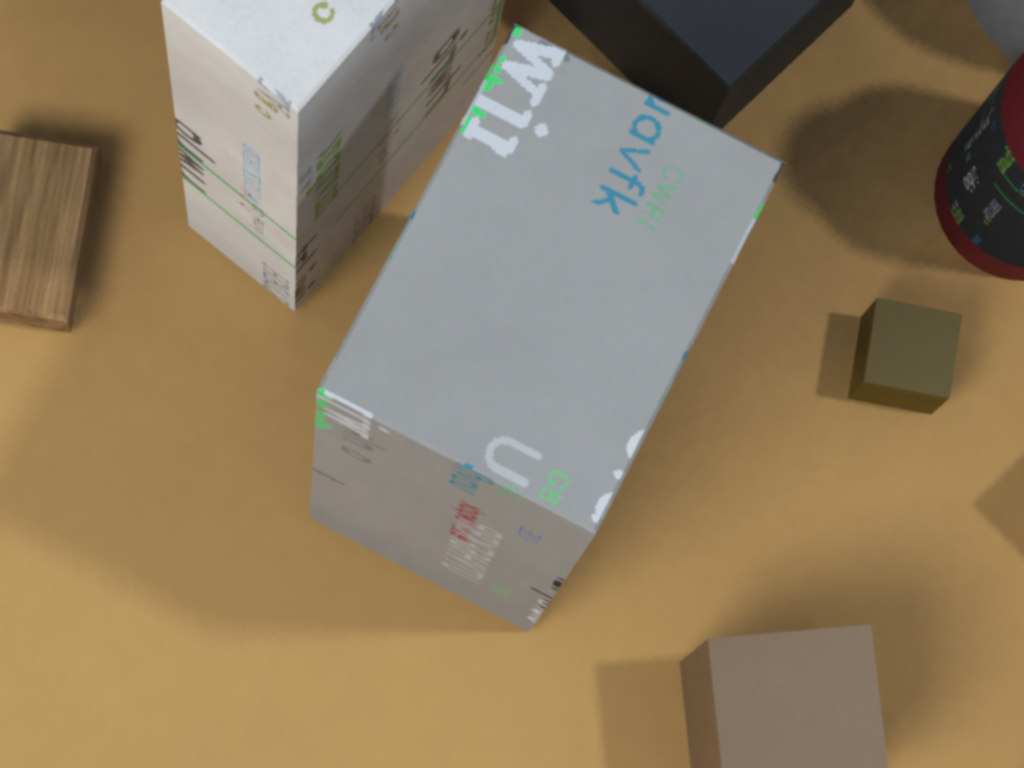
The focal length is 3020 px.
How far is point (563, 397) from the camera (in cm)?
63.0
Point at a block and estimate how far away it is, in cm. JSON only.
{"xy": [905, 356], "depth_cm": 79.5}
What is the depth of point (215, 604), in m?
0.792
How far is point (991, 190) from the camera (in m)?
0.775
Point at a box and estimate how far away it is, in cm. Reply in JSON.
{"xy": [529, 326], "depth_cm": 63.3}
